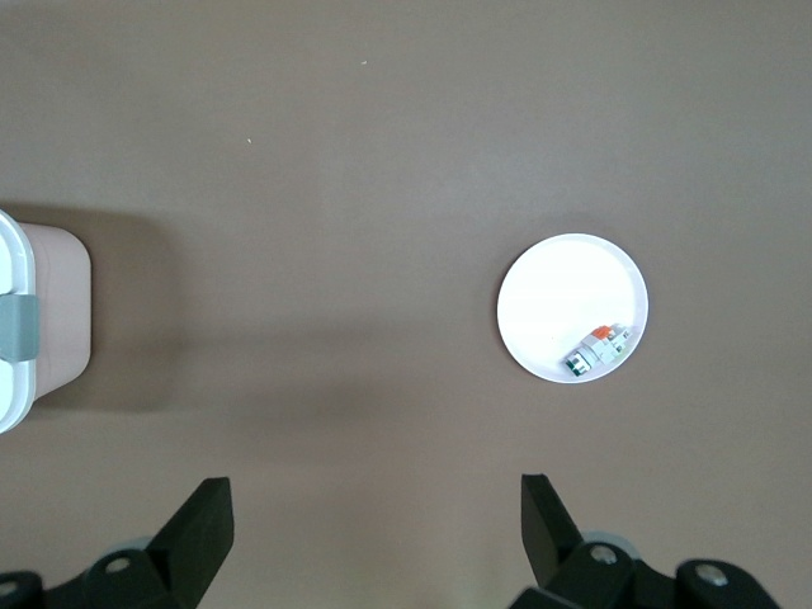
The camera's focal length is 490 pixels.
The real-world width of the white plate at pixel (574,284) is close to 7.2 inches.
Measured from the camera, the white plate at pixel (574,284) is 23.9 inches away.
